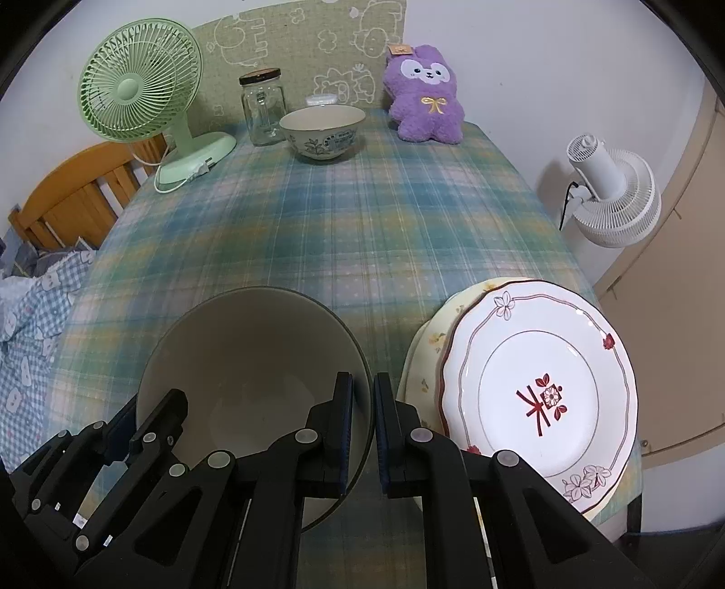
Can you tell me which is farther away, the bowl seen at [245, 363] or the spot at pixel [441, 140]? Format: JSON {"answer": "spot at pixel [441, 140]"}
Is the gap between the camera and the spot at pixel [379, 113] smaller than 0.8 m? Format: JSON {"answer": true}
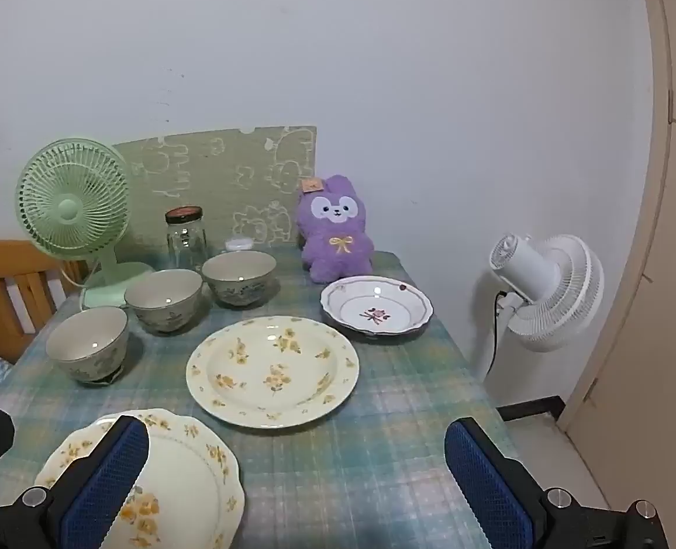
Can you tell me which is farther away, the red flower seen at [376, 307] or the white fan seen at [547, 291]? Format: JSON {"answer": "white fan"}
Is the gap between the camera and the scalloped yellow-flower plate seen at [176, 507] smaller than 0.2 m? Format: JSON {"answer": false}
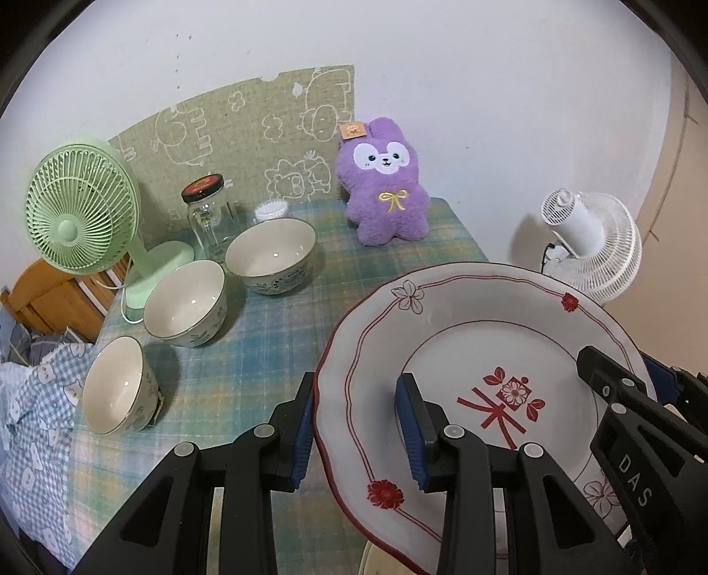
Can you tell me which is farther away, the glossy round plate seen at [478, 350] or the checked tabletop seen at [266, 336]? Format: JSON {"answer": "checked tabletop"}
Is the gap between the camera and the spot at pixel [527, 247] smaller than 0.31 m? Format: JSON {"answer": false}
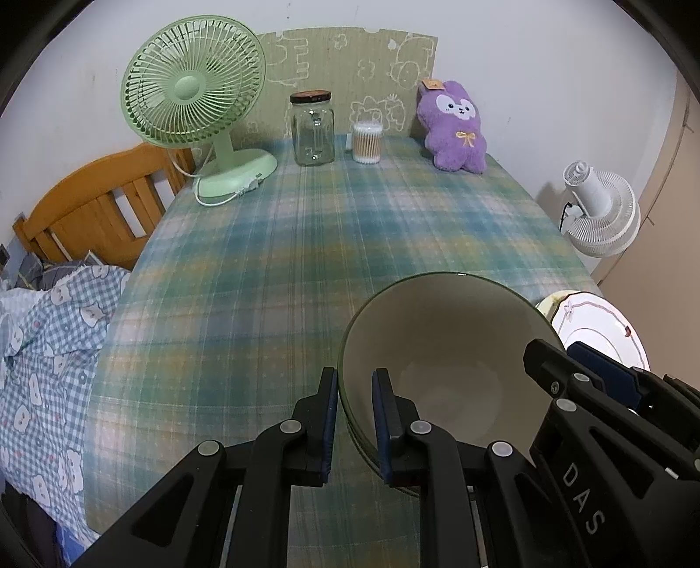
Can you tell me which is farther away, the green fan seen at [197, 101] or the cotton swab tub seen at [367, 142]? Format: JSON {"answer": "cotton swab tub"}
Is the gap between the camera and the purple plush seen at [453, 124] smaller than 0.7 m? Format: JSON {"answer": true}
